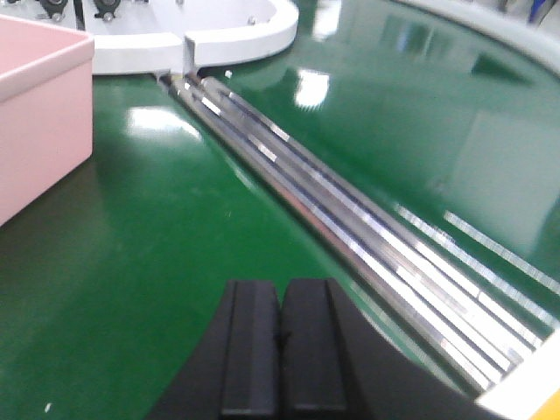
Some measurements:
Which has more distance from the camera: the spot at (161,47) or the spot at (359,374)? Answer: spot at (161,47)
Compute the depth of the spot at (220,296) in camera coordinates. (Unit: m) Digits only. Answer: 0.287
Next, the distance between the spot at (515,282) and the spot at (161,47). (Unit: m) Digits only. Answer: 0.467
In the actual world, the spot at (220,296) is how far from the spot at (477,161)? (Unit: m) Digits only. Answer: 0.341
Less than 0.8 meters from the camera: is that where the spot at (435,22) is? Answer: no
